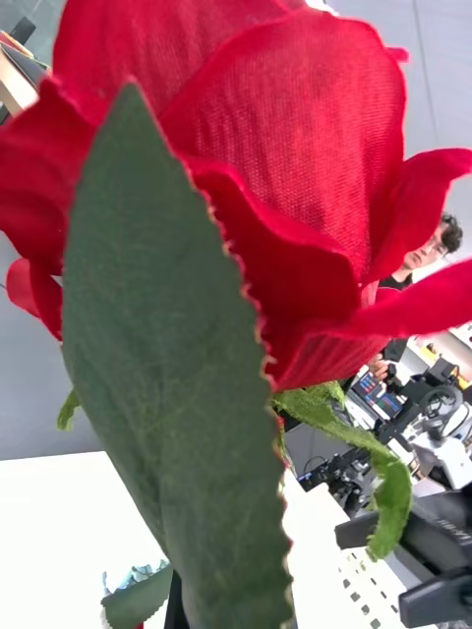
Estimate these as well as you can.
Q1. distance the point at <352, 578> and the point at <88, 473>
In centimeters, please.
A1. approx. 55.0 centimeters

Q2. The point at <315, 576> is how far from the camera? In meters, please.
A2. approx. 0.724 meters

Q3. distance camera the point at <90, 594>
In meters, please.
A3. approx. 0.414 meters

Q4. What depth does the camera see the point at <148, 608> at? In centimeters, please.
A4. approx. 40.7 centimeters

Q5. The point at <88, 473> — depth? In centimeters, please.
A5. approx. 54.5 centimeters

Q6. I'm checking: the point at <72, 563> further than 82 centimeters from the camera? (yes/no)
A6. no

